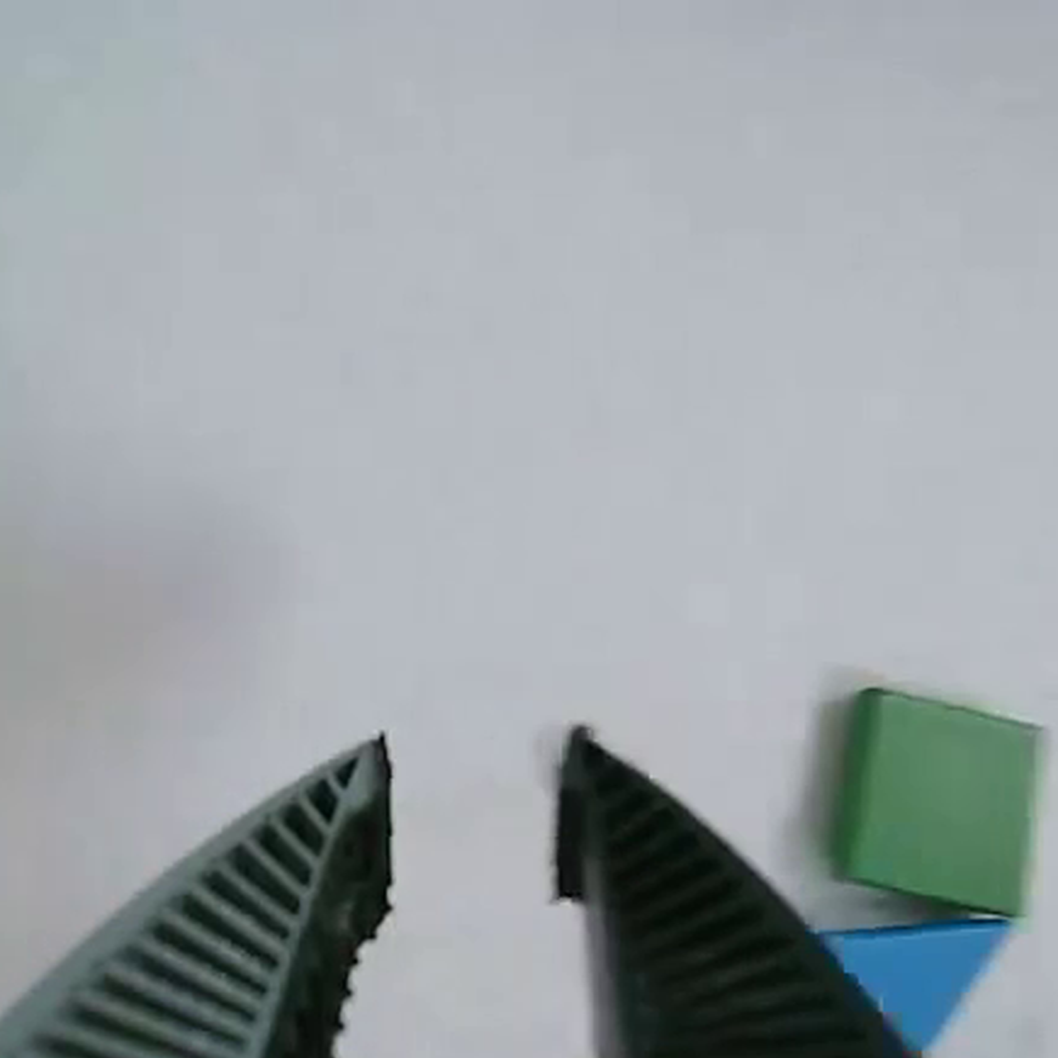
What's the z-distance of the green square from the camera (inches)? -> approx. 8in
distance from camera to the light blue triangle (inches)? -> approx. 8in
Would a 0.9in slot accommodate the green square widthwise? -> no
